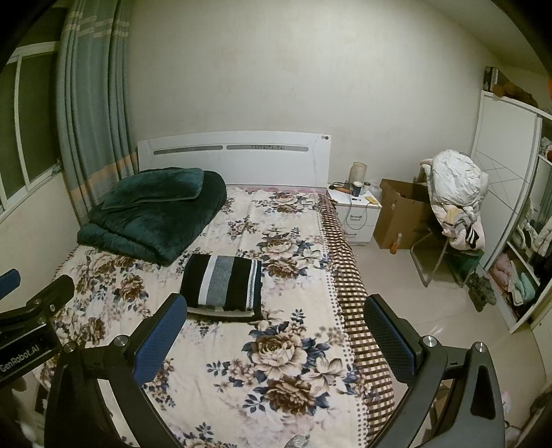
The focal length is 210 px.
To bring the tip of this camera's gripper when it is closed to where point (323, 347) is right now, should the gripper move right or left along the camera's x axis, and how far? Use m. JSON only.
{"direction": "right", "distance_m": 0.170}

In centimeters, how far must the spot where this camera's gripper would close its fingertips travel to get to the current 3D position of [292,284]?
76.9

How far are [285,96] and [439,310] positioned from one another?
6.874 feet

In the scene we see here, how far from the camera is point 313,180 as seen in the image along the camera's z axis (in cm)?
173.9

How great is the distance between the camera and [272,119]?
1.53m

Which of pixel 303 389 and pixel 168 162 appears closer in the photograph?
pixel 303 389

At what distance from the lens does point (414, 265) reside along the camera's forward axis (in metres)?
1.62

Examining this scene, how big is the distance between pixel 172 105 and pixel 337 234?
5.494 feet

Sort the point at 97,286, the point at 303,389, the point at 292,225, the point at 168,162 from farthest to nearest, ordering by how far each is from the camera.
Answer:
the point at 168,162
the point at 292,225
the point at 97,286
the point at 303,389

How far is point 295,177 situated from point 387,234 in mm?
961

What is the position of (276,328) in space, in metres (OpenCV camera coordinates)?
(0.011, 0.339, 0.701)

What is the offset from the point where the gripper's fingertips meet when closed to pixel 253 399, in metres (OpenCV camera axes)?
(-0.062, 0.457, 0.354)

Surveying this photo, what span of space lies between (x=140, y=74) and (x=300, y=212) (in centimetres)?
188.2

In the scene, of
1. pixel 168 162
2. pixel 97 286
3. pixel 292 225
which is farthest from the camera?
pixel 168 162

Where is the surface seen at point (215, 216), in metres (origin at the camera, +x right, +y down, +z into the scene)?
(-0.366, -0.109, 1.303)

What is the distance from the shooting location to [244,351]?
625 mm

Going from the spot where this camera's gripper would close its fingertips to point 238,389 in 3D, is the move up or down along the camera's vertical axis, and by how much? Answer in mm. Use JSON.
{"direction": "down", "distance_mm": 438}

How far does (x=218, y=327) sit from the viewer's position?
2.285 ft

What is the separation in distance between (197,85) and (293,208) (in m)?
1.28

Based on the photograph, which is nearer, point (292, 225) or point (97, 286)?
point (97, 286)

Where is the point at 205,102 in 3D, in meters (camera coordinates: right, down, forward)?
(-0.561, -1.074, 1.436)

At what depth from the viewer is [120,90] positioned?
45.73 inches

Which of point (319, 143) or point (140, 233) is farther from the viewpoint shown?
point (319, 143)

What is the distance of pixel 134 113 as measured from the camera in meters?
1.42

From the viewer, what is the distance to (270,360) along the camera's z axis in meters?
0.60

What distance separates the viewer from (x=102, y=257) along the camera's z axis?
896 millimetres

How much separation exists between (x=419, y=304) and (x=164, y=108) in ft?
8.68
